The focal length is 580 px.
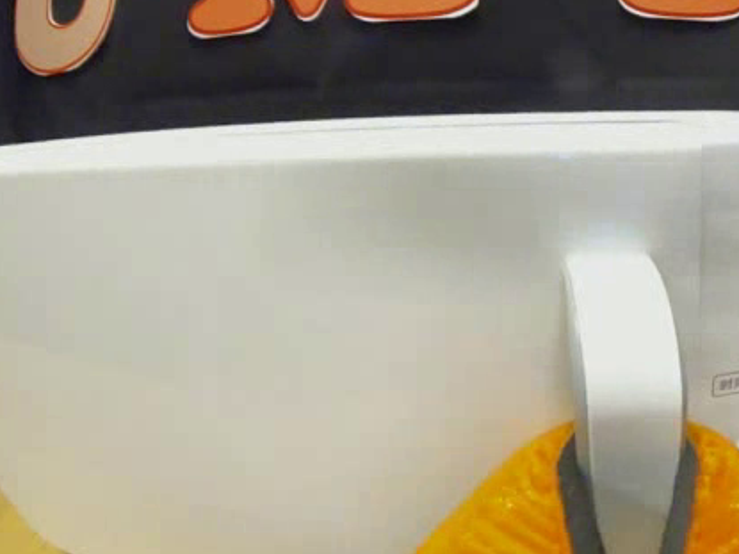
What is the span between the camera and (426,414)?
0.499 feet

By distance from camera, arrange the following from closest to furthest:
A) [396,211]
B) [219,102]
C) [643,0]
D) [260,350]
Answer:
[396,211]
[260,350]
[643,0]
[219,102]

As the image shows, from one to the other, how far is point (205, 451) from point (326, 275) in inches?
3.40

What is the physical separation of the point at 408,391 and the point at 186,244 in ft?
0.24

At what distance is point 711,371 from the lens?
133mm

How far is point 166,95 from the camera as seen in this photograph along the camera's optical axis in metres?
0.68

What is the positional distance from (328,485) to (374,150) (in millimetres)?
113

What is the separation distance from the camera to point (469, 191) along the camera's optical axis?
0.434ft

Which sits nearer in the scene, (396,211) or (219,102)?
(396,211)

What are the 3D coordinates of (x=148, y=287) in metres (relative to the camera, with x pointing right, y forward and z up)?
(-0.067, 0.162, -0.006)

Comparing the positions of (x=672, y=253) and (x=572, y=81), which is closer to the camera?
(x=672, y=253)

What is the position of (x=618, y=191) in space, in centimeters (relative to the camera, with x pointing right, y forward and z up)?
(5.9, 12.4, 2.3)

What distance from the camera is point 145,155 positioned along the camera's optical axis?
15.1 cm

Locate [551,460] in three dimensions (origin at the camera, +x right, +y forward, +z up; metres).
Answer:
(0.038, 0.124, -0.050)

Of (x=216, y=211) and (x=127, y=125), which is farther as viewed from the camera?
(x=127, y=125)

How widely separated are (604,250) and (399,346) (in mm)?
59

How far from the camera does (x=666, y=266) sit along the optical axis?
127 mm

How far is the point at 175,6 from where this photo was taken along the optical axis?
0.64 metres

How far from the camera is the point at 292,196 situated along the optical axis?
0.466ft

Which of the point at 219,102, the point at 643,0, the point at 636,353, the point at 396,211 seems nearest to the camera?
the point at 636,353

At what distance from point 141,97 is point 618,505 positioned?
756mm

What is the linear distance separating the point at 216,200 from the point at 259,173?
1.5 cm

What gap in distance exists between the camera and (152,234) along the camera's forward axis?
0.16m
